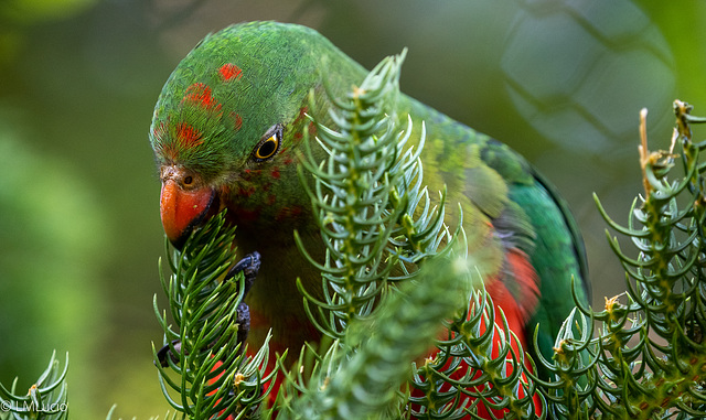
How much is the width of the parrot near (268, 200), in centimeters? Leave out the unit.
9.2
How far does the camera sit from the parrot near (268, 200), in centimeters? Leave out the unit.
30.4
